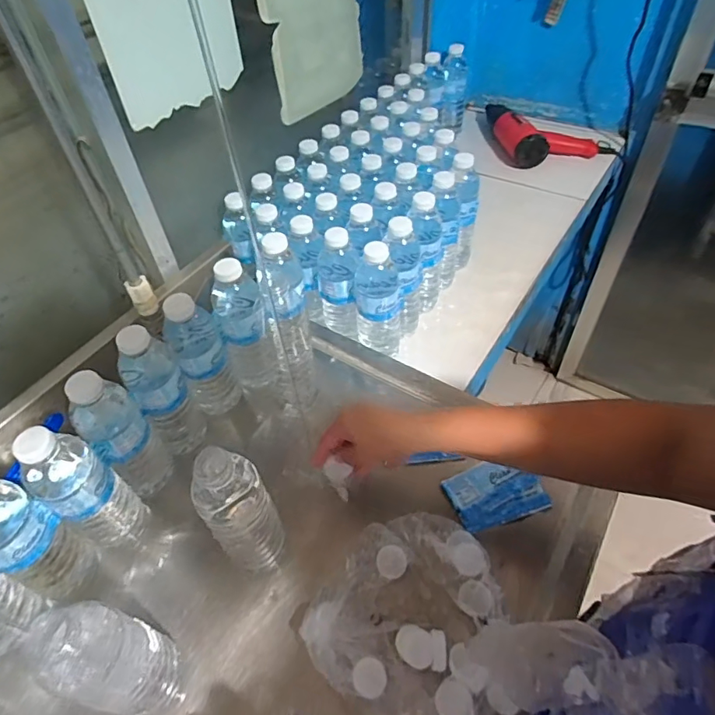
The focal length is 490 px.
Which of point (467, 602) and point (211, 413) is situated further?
point (211, 413)

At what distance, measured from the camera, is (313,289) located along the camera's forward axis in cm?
71.1

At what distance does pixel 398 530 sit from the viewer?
1.824 feet

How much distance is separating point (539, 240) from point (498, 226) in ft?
0.265

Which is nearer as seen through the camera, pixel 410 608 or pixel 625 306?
pixel 410 608

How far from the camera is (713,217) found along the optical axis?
200.1cm

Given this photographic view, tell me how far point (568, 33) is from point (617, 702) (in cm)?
123.9

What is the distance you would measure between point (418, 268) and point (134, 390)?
0.401 m

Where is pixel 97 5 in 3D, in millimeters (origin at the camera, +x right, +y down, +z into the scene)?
(-278, -377, 477)

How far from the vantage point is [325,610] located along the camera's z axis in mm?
505

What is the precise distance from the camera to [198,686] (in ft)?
1.586

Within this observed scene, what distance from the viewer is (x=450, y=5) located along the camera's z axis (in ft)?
3.361

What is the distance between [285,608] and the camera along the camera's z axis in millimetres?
516

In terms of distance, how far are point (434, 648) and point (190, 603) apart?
257 millimetres

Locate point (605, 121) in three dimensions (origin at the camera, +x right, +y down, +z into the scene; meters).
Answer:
(0.590, -0.566, 1.157)

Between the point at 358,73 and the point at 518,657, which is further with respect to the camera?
the point at 358,73

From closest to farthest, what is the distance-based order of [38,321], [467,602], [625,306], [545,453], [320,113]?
1. [545,453]
2. [467,602]
3. [38,321]
4. [320,113]
5. [625,306]

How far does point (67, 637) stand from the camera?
33.3cm

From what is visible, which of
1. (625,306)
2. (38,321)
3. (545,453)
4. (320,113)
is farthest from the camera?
(625,306)

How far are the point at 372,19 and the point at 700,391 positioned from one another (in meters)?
1.621

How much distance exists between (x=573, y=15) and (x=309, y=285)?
885 millimetres

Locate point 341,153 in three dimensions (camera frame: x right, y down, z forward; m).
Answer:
(-0.028, -0.338, 0.778)

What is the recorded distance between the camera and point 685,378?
1.929 m
